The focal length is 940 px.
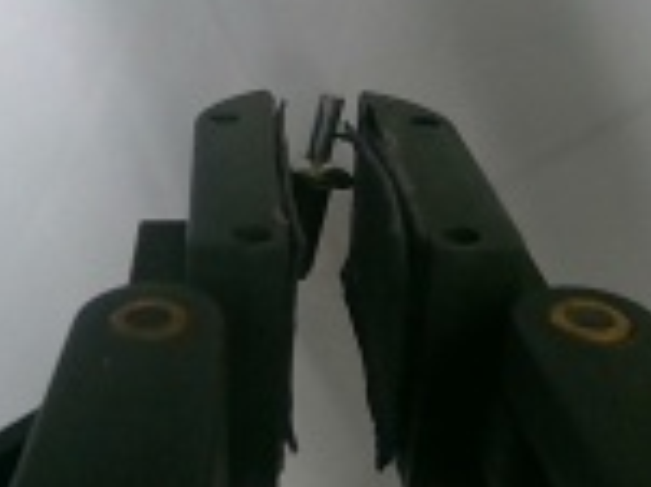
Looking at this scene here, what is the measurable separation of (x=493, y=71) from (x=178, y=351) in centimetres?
8.6

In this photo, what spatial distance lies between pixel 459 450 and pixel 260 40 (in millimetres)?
71

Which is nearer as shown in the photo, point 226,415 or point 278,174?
point 226,415

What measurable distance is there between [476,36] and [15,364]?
0.269 feet

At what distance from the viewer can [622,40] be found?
14.3 centimetres

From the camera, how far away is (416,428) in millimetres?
84

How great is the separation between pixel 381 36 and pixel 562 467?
84 mm

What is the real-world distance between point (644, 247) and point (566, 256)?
0.012 meters

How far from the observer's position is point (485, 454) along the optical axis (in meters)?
0.084

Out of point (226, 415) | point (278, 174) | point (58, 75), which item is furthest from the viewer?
point (58, 75)

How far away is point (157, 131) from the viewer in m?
0.132

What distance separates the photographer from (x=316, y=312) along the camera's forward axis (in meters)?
0.133

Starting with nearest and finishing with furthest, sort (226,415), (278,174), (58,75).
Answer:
(226,415), (278,174), (58,75)

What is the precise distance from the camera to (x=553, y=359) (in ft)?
0.233

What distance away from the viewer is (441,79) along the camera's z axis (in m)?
0.139

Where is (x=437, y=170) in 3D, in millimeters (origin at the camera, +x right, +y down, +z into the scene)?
(10, -7, 90)

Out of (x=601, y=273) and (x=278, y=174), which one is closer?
(x=278, y=174)

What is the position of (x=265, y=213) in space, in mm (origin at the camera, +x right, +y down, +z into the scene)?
(-5, -3, 81)

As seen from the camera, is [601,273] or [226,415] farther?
[601,273]

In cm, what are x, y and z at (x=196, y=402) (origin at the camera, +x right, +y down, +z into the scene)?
(-0.9, 1.1, 6.4)

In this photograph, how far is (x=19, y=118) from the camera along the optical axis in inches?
5.05

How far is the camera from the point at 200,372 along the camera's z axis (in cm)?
6.8
